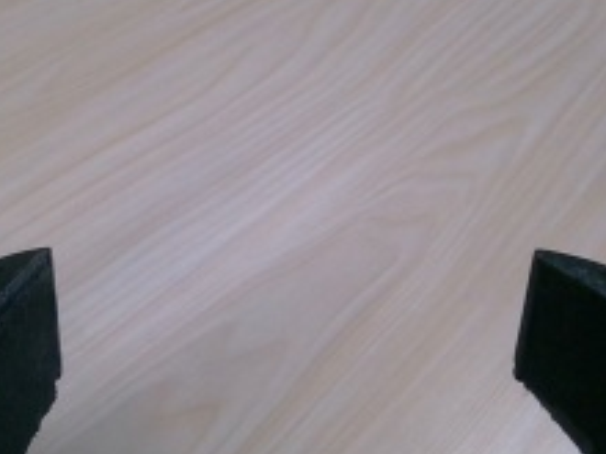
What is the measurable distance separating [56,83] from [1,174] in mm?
63

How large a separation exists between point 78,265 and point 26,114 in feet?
0.305

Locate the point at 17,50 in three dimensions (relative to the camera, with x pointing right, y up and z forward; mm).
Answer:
(-157, 97, 316)

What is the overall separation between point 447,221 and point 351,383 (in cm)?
10.3

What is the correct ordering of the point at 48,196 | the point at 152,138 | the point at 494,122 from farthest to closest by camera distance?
the point at 494,122 → the point at 152,138 → the point at 48,196

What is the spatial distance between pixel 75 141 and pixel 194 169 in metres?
0.062

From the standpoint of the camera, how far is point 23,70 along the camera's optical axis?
0.310m

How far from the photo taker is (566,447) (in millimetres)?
267

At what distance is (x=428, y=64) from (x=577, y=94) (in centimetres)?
9.3

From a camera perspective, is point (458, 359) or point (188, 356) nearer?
point (188, 356)

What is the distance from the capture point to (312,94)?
33.9 centimetres

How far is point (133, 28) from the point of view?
13.37 inches

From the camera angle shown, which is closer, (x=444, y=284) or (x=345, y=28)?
(x=444, y=284)

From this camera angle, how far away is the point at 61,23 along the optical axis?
332 mm

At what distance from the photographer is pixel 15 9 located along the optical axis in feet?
1.086

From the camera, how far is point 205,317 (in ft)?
0.856

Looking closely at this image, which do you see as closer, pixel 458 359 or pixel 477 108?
pixel 458 359

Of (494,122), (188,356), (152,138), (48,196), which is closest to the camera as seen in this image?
(188,356)

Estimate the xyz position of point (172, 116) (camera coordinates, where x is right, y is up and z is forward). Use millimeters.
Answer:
(-70, 58, 313)

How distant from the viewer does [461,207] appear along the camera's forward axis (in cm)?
32.1

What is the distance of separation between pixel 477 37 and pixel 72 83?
0.814ft

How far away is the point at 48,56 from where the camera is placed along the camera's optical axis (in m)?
0.318

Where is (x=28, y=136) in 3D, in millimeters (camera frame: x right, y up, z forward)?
(-139, 46, 290)
